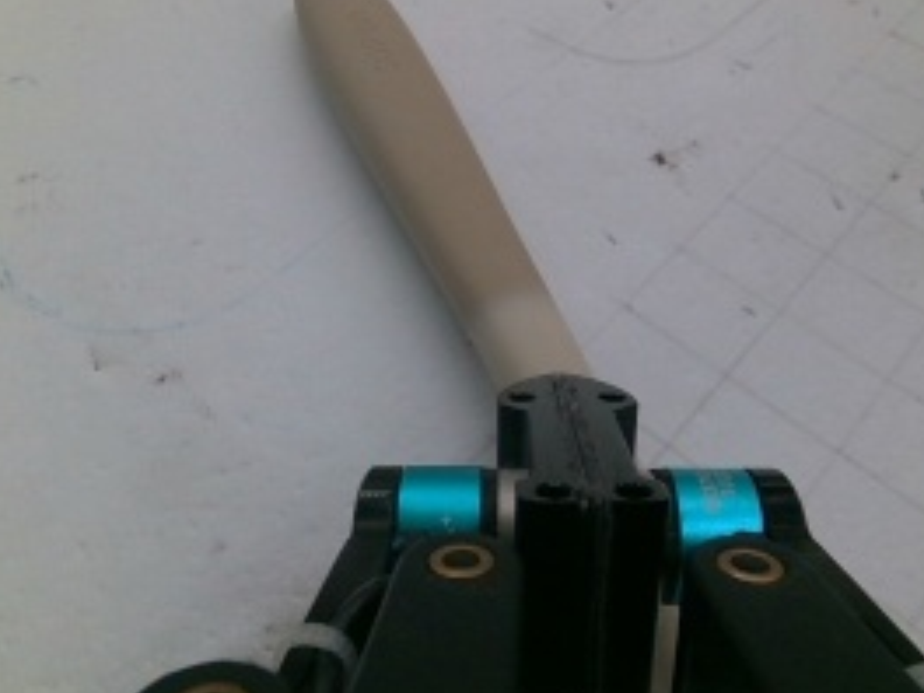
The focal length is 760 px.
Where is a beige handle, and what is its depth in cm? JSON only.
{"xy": [390, 99], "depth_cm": 16.3}
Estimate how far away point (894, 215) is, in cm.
16.4
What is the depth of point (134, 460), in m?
0.132
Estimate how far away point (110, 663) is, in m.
0.115
